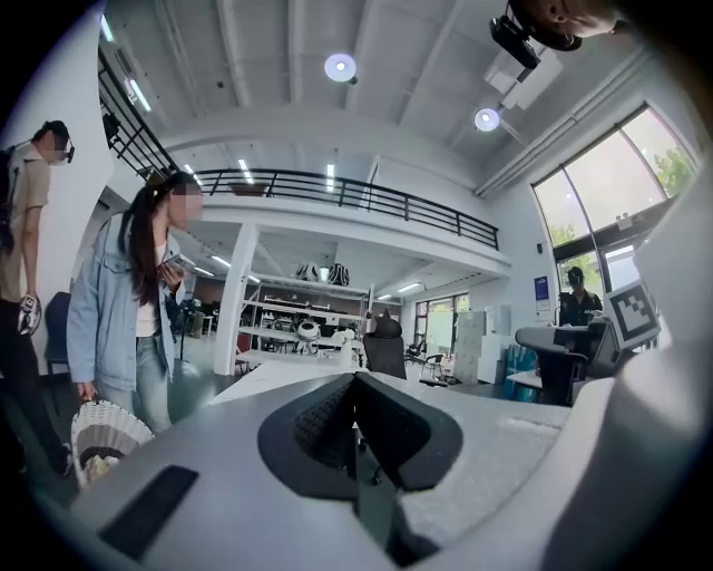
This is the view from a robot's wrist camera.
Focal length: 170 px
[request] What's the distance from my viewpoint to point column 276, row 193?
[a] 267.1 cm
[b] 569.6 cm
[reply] a
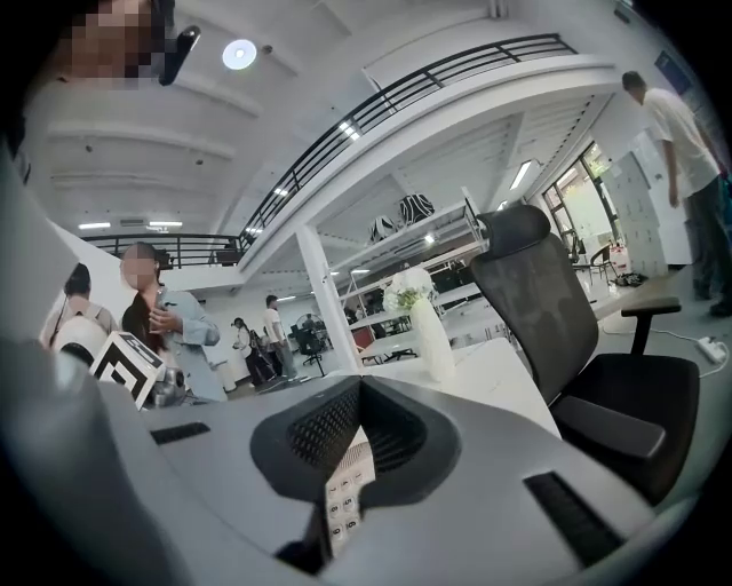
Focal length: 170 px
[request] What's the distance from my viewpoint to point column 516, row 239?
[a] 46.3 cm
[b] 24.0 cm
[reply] a
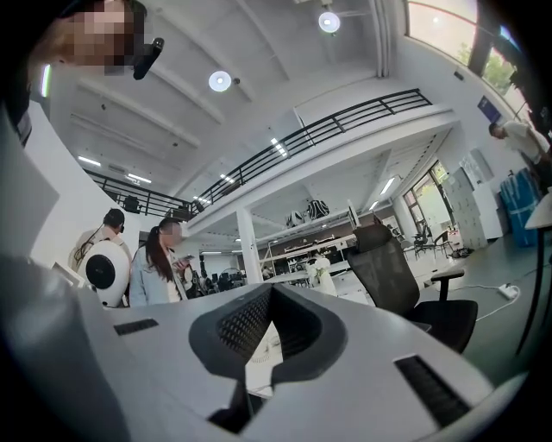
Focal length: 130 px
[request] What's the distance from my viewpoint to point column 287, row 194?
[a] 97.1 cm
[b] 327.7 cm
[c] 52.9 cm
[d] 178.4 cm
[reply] b
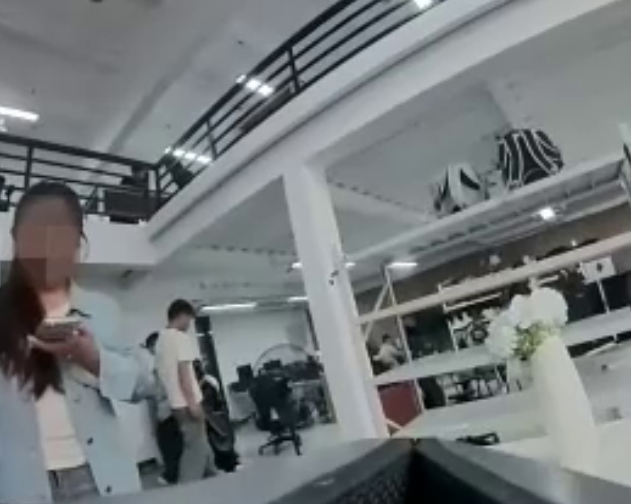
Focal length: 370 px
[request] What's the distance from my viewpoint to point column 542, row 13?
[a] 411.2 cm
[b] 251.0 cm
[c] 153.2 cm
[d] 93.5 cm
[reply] c
